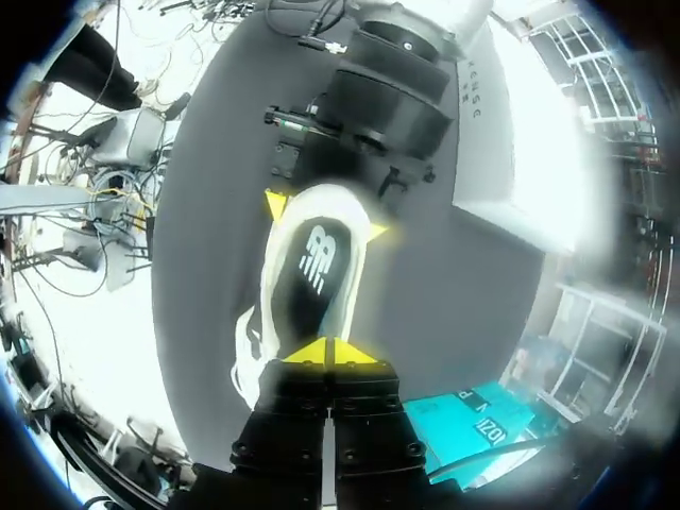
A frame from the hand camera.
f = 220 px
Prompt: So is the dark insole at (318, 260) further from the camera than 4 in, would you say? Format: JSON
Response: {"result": true}

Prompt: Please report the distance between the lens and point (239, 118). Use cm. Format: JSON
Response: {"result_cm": 20.7}

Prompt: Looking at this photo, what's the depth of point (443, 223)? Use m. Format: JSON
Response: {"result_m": 0.270}

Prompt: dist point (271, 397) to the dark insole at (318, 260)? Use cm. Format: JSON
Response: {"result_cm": 14.4}

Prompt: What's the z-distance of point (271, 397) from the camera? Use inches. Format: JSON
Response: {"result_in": 2.9}

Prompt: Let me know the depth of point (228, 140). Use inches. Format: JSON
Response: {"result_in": 8.3}

